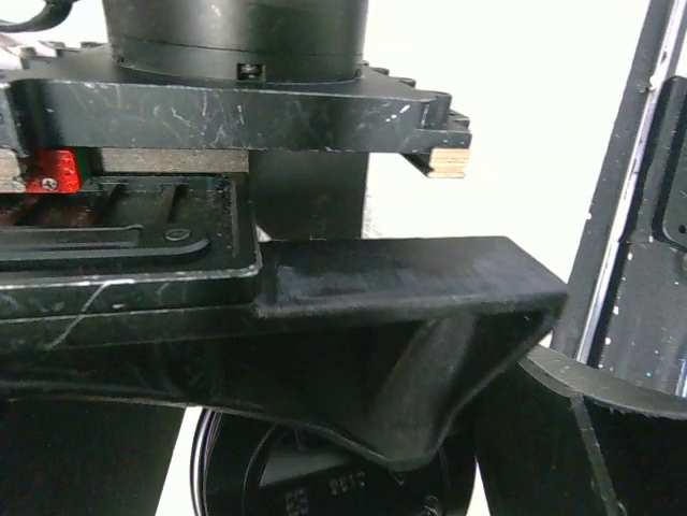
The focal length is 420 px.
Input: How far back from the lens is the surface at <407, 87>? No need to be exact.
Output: 8 cm.
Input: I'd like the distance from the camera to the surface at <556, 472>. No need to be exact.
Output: 7 cm.
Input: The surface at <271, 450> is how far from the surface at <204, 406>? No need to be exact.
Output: 4 cm.
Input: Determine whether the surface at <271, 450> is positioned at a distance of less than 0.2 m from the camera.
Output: Yes.
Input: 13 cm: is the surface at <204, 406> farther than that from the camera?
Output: No.
